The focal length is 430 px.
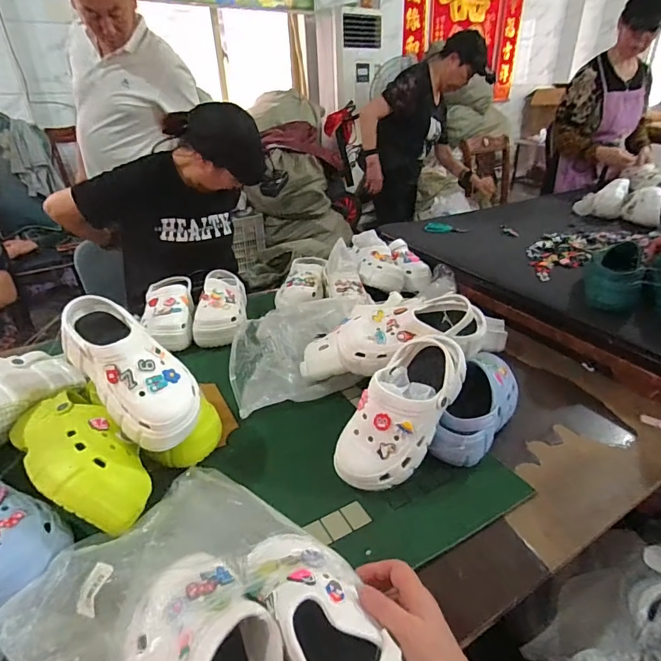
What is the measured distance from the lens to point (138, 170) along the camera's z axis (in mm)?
1223

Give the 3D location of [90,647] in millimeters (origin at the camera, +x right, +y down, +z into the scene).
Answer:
(-240, 319, 441)

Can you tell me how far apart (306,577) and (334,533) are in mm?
170

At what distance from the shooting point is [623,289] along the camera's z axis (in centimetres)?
92.1

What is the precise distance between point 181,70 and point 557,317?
60.23 inches

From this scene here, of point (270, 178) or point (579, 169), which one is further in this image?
point (579, 169)

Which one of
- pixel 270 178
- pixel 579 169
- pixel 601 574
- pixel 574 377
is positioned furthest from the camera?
pixel 579 169

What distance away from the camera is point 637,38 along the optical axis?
1.887m

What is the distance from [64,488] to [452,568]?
0.484 m

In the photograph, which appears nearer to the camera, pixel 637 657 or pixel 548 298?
pixel 637 657

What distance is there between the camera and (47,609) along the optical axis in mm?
461

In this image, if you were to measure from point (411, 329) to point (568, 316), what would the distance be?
0.523 m

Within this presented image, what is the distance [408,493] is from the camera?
63.4cm

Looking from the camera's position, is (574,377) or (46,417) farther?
(574,377)

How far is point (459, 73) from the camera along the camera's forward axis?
2.195 meters

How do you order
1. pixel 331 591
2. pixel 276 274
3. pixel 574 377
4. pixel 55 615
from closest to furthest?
pixel 331 591 < pixel 55 615 < pixel 574 377 < pixel 276 274

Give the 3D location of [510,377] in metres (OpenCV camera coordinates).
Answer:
(0.335, 0.087, 0.780)

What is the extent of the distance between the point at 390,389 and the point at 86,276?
145.4cm

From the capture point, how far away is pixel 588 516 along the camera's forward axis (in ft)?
1.956

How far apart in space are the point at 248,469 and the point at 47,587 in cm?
26.9

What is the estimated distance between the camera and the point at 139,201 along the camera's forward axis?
4.164 feet

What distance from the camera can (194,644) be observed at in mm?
362

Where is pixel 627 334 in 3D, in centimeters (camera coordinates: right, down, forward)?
(62.6, 1.0, 87.2)
